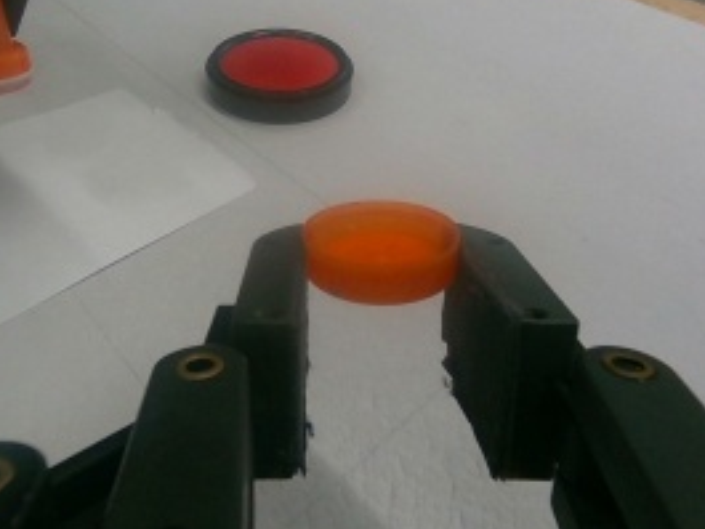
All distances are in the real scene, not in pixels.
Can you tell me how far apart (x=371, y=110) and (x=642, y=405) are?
221 millimetres

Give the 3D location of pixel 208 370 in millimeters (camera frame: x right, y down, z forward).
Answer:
(-17, 13, 68)

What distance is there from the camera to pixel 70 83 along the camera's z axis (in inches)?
10.39

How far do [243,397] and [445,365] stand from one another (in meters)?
0.116

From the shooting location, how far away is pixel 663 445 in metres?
0.058

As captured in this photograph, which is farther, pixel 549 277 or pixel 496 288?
pixel 549 277

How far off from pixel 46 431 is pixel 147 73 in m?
0.189

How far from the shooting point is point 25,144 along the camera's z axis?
0.751 ft

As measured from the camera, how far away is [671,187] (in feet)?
0.791

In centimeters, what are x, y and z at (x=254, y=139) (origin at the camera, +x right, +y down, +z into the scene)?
(-4.2, -5.3, 24.4)

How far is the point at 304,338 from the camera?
7.8 centimetres

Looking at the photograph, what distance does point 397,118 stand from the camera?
263 millimetres

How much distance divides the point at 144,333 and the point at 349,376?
0.062m

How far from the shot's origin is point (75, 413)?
0.152 meters

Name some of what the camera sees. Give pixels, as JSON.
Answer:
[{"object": "flat orange round cap", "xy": [381, 248]}]

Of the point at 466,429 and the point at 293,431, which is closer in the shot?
the point at 293,431

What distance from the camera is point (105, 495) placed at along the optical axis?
65mm

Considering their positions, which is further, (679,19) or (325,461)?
(679,19)
